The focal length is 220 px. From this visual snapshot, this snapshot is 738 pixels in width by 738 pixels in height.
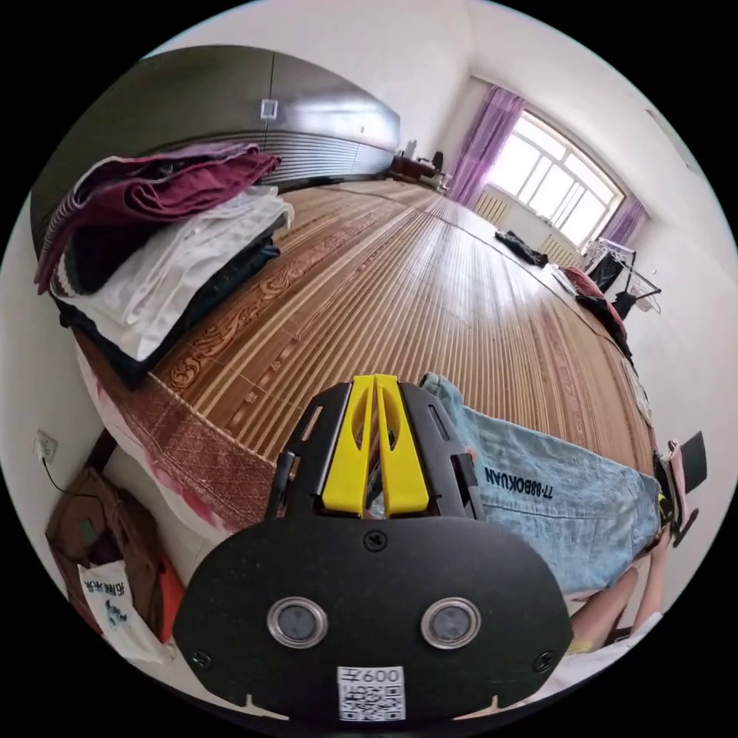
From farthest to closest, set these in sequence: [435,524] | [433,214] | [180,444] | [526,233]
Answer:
1. [526,233]
2. [433,214]
3. [180,444]
4. [435,524]

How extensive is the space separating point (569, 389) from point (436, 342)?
1.626ft

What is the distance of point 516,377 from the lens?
17.35 inches

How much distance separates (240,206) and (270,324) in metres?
0.203

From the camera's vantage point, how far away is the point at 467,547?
4.4cm

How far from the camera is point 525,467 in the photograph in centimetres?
31.2

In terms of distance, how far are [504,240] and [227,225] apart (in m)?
1.682

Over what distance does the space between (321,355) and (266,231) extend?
24.9 cm

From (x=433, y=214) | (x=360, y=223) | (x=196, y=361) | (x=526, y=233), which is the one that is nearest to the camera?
(x=196, y=361)

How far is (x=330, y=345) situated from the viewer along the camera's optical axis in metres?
0.335

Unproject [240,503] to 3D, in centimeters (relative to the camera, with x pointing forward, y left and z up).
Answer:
(18.4, 14.0, -13.3)

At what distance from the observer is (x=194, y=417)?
0.211m

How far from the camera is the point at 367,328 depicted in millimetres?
379

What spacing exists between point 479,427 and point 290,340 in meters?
0.330

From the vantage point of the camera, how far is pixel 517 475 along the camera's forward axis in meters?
0.300

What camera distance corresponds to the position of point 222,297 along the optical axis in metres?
0.316

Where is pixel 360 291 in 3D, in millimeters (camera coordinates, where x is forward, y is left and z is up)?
(427, 26, 175)

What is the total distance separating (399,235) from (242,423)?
0.729 m

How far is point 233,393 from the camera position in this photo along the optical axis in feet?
0.822

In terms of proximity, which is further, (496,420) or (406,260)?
(406,260)

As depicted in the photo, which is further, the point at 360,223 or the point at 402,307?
the point at 360,223

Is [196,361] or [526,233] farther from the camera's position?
[526,233]

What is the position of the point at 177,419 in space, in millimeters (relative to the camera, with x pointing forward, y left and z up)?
(202, 240, -51)
